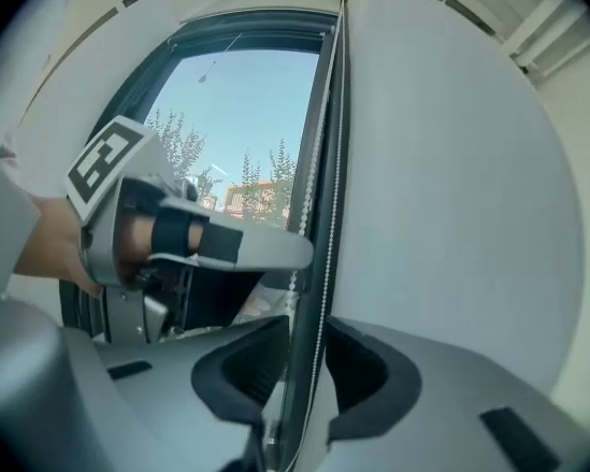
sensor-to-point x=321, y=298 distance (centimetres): 22
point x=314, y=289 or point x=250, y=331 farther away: point x=314, y=289
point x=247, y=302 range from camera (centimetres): 13
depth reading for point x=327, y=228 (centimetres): 23
